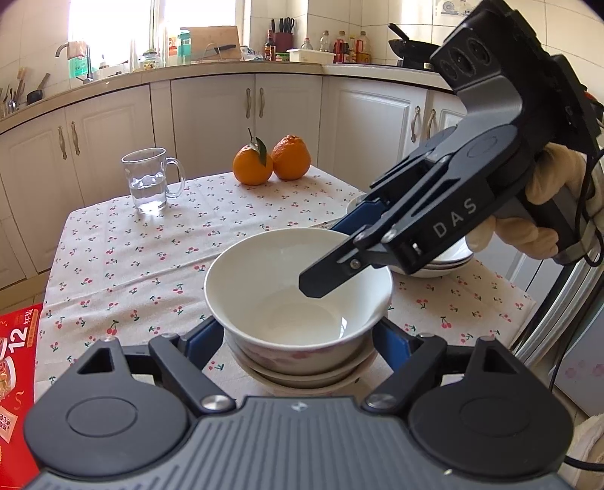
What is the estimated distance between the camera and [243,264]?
0.602ft

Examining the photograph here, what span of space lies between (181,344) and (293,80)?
4.452 ft

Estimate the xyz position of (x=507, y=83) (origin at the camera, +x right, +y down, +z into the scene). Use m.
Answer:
(0.106, -0.086, 0.093)

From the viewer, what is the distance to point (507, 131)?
0.09 m

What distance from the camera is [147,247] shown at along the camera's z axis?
344 millimetres

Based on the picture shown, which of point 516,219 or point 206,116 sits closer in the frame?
point 516,219

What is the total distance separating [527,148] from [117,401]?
16.1 cm

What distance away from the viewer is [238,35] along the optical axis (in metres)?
1.25

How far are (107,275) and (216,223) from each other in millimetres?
176

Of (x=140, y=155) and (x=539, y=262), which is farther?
(x=539, y=262)

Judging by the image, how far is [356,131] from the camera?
46.39 inches

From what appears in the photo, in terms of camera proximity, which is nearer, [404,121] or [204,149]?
[404,121]

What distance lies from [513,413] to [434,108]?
104.1 cm

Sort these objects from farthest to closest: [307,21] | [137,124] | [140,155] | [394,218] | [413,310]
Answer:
[307,21]
[137,124]
[140,155]
[413,310]
[394,218]

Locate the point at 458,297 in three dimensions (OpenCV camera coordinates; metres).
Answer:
(0.187, 0.052, 0.290)

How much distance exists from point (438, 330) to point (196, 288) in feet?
0.84

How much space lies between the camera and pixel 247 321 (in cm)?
16.7

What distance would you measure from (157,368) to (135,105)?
1150 mm

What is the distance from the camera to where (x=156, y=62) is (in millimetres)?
1068

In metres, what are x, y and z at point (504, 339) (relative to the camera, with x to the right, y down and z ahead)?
(0.219, 0.092, 0.231)

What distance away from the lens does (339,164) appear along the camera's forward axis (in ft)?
4.45

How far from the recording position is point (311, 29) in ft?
4.03

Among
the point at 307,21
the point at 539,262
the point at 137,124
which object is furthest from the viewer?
the point at 307,21
